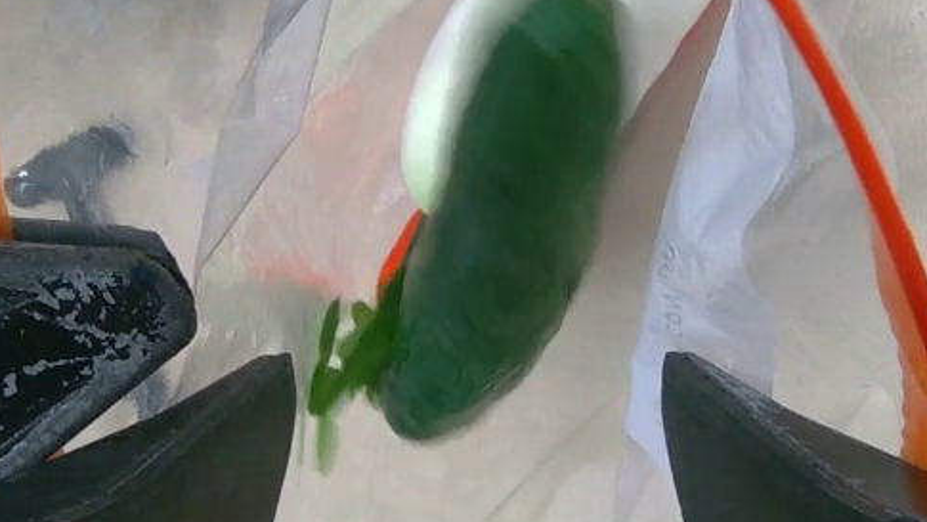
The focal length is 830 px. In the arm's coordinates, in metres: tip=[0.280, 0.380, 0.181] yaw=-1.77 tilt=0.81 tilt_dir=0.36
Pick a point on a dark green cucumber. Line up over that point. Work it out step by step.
Dark green cucumber: pixel (505, 247)
Spot straight below the gripper: (703, 245)
Error right in the image ≈ -0.021 m
Error up in the image ≈ 0.013 m
Image right, in the arm's axes = (cos(yaw), sin(yaw)) = (cos(-1.77), sin(-1.77)) = (-0.198, -0.980)
Image up, in the arm's axes = (-sin(yaw), cos(yaw)) = (0.980, -0.198)
Move = error right · image right + error up · image up = -0.021 · (-0.198, -0.980) + 0.013 · (0.980, -0.198) = (0.017, 0.018) m
New position = tip + move = (0.280, 0.380) + (0.017, 0.018) = (0.297, 0.398) m
Distance to move = √(0.017² + 0.018²) = 0.025 m
Already lined up (within 0.02 m)? 0.025 ≥ 0.02, so no
